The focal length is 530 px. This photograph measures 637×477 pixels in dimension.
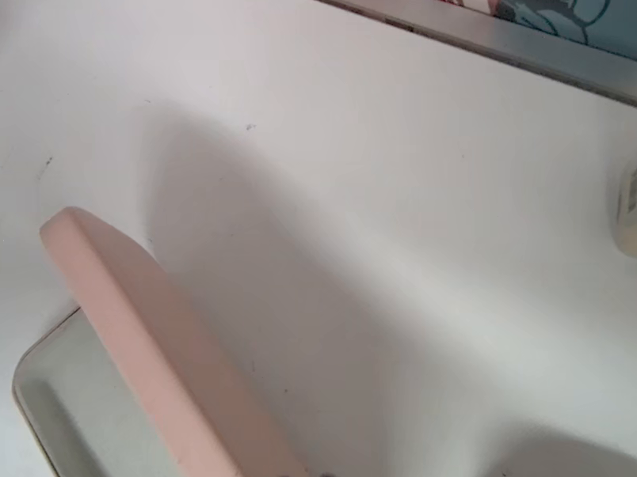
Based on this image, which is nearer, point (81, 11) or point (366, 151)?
point (366, 151)

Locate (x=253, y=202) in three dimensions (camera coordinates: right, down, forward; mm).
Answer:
(-33, -17, 264)

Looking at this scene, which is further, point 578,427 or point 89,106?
point 89,106

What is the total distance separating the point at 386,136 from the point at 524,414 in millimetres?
133

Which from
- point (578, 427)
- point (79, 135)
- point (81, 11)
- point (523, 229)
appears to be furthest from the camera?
point (81, 11)

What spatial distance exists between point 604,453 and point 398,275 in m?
0.101

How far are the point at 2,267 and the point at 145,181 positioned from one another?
83mm

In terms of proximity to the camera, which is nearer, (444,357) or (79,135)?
(444,357)

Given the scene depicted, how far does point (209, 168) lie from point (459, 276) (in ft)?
0.436

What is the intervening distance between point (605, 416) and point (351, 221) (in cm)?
12.8

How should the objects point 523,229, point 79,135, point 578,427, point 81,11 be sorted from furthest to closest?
point 81,11 > point 79,135 > point 523,229 > point 578,427

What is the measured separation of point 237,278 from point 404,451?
10.1 centimetres

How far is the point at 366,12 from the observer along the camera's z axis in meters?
0.299

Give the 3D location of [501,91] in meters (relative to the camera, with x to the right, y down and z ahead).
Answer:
(0.093, -0.071, 0.273)

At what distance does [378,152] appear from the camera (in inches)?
10.52

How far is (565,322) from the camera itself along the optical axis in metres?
0.234

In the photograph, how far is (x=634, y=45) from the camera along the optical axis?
0.281 metres

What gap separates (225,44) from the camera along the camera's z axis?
0.975ft

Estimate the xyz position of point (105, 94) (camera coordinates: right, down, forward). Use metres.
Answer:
(-0.121, -0.077, 0.293)

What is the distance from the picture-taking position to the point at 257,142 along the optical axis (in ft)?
0.903

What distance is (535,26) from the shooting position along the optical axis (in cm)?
29.4

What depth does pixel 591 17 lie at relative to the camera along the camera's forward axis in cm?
27.8

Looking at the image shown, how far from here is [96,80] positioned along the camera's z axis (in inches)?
11.70
